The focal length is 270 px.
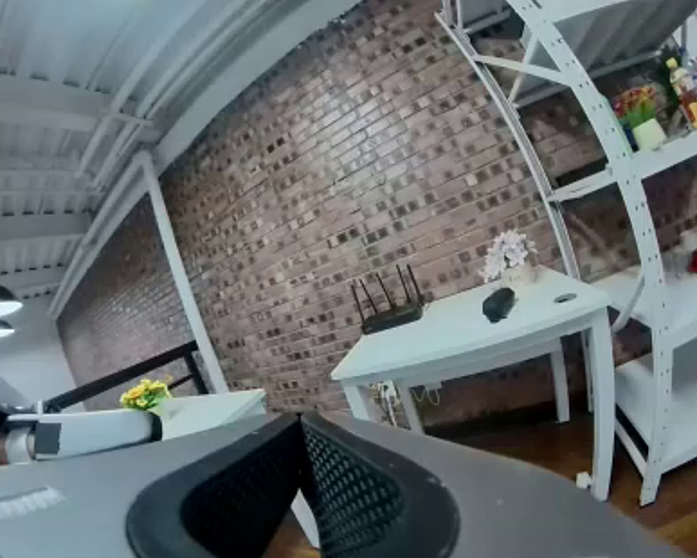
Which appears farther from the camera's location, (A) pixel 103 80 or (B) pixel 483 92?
(A) pixel 103 80

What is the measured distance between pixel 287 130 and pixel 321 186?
1.340ft

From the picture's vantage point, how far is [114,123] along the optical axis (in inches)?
55.87

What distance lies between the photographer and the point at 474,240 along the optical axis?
1190mm

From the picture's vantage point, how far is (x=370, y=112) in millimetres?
1249

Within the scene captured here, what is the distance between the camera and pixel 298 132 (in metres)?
1.394

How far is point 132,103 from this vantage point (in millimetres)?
1427

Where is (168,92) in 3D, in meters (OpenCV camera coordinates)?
(-1.137, -1.263, 1.338)

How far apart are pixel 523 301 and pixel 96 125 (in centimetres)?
265.5

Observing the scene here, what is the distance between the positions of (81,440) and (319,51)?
180.9cm

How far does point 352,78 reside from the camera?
4.082 ft

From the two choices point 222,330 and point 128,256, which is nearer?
point 222,330

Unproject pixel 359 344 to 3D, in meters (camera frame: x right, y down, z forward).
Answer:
(0.046, 0.258, 1.056)

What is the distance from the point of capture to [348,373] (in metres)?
0.838

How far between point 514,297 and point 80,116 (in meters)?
2.607

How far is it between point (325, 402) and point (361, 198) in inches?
47.57

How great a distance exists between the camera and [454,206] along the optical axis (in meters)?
1.197

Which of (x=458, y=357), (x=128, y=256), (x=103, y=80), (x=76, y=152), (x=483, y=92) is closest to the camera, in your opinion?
(x=458, y=357)

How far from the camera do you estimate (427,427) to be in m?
1.382

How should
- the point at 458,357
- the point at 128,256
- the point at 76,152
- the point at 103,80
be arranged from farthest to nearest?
the point at 128,256, the point at 76,152, the point at 103,80, the point at 458,357

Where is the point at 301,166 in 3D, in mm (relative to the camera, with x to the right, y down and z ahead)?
(-244, -624, 1419)

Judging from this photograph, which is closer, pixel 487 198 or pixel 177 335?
pixel 487 198

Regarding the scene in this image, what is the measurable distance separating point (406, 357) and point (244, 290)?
1.255 m
